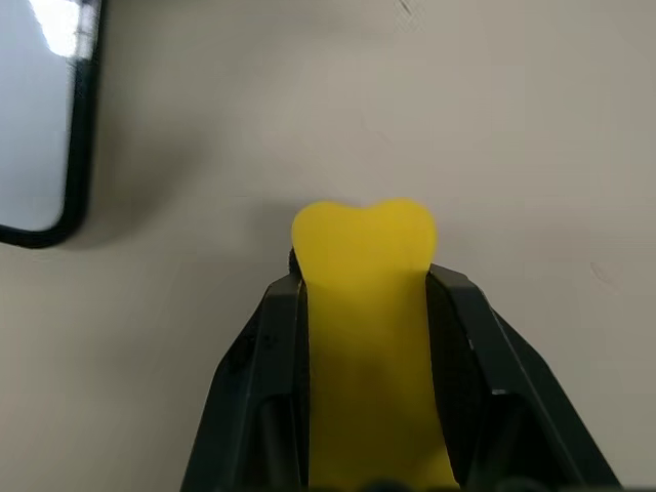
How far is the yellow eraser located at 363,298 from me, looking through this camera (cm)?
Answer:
Close to 8.8 cm.
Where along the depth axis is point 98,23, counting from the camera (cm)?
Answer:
9.5 cm or so.
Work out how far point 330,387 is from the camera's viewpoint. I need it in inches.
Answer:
3.2 in, roughly.
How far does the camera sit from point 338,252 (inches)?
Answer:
Estimated at 3.6 in.
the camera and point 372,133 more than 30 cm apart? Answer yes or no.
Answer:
No.
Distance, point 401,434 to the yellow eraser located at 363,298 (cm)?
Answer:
Just about 2.8 cm.
